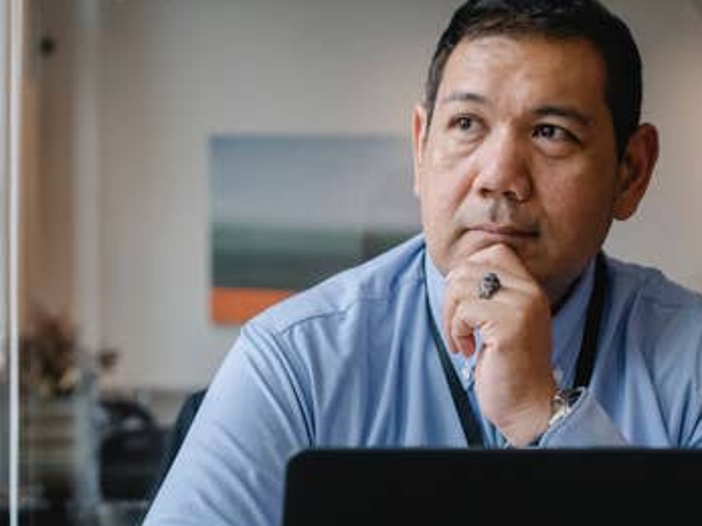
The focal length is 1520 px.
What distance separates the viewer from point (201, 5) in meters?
2.72

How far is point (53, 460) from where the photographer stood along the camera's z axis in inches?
136

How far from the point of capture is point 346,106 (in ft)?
10.7

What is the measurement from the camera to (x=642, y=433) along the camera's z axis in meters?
1.51

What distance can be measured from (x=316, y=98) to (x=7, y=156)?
898 millimetres

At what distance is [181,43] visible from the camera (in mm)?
3044

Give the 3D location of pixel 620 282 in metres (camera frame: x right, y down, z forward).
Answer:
(0.28, 0.02, 1.61)

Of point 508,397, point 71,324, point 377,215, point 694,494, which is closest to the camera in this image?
point 694,494

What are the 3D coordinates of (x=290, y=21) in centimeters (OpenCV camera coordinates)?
(-11, -45, 281)

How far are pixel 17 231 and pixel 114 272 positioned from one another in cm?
54

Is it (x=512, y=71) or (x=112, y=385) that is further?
(x=112, y=385)

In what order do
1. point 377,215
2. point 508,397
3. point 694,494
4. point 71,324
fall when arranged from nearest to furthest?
point 694,494 → point 508,397 → point 377,215 → point 71,324

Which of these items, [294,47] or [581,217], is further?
[294,47]

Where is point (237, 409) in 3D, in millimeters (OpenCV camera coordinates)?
(-107, 139, 1431)

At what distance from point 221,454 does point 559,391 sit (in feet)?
1.04

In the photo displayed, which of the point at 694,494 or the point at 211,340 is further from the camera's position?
the point at 211,340

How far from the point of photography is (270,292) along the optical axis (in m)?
3.43

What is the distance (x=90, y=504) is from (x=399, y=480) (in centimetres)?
220

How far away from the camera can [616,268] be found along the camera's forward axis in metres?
1.65

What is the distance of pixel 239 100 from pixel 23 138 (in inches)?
33.0

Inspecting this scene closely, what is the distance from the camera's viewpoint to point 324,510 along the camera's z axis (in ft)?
3.00

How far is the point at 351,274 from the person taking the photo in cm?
161

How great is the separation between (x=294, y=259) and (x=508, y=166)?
1.78 metres
